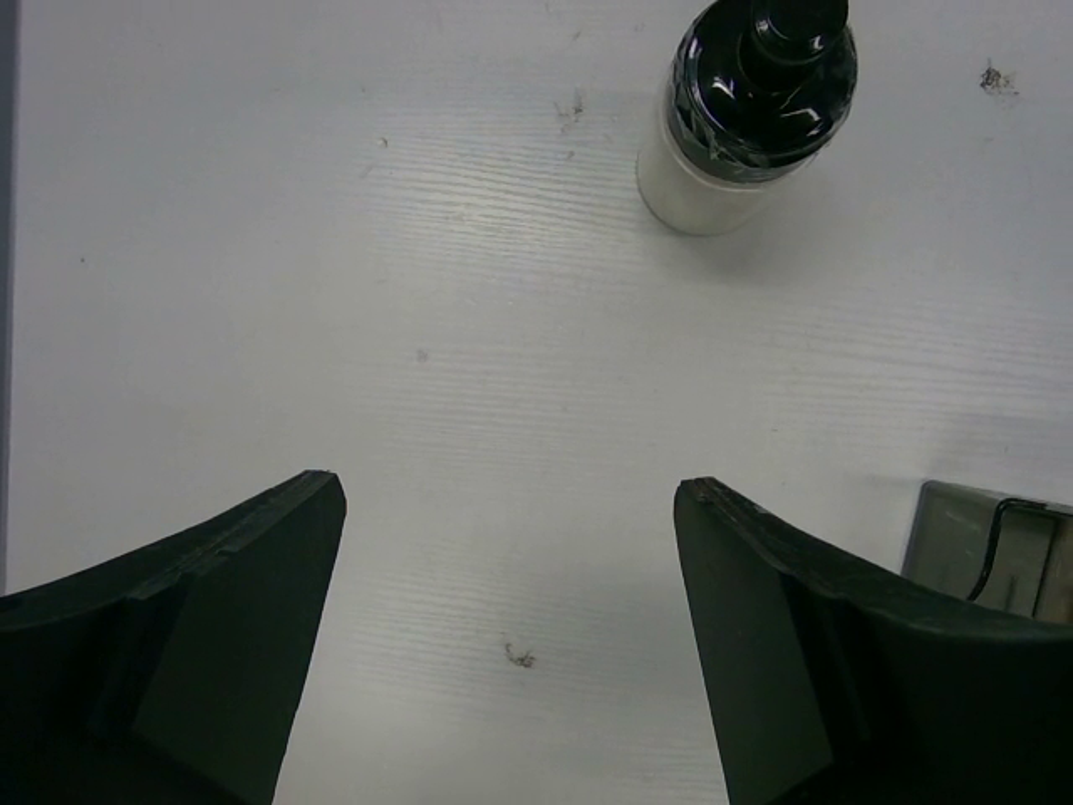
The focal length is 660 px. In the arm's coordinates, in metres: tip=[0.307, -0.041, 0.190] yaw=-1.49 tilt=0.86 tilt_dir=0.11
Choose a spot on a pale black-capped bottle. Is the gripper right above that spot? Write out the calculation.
Pale black-capped bottle: at (758, 93)
Going straight down, the gripper lands at: (533, 439)
Error right in the picture ≈ 0.072 m
Error up in the picture ≈ 0.113 m
Picture right, in the arm's axes = (cos(yaw), sin(yaw)) = (cos(-1.49), sin(-1.49)) = (0.081, -0.997)
Picture up, in the arm's axes = (-sin(yaw), cos(yaw)) = (0.997, 0.081)
Move = error right * picture right + error up * picture up = 0.072 * (0.081, -0.997) + 0.113 * (0.997, 0.081) = (0.118, -0.063) m
Goal = tip + move = (0.307, -0.041) + (0.118, -0.063) = (0.425, -0.104) m
Length of the move = sqrt(0.118^2 + (-0.063)^2) = 0.134 m
Lined up (within 0.02 m)? 0.134 >= 0.02, so no
